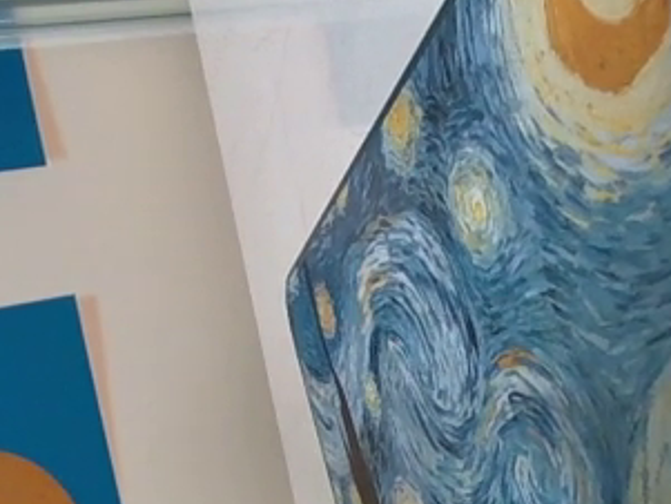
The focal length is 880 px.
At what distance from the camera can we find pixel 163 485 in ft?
2.366

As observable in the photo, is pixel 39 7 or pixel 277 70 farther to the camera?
pixel 39 7

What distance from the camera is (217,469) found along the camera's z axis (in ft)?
2.402

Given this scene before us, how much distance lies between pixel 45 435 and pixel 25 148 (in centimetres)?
23.1

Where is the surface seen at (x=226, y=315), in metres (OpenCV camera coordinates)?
(-0.091, 0.055, 0.753)

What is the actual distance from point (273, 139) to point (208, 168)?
25.1 centimetres

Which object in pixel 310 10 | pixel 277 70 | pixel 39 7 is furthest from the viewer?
pixel 39 7

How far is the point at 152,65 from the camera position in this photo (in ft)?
2.529

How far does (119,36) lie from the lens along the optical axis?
768mm

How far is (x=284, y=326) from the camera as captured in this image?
1.940ft

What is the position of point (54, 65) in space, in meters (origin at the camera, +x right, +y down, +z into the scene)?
(-0.226, -0.149, 0.752)

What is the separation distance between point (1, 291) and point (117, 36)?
0.230m

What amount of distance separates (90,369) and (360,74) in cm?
44.3

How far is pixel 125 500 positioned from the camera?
0.713 meters

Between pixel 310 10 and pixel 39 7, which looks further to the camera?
pixel 39 7

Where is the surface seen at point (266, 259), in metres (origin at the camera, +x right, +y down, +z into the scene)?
(-0.046, 0.006, 0.607)

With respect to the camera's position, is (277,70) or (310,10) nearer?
(310,10)

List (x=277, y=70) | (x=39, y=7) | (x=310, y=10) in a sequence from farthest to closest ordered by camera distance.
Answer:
(x=39, y=7)
(x=277, y=70)
(x=310, y=10)

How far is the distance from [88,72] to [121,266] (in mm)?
162

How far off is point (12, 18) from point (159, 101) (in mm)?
125

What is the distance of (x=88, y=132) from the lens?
751 mm

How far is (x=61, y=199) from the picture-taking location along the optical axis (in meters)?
0.739

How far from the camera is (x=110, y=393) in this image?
72.4cm
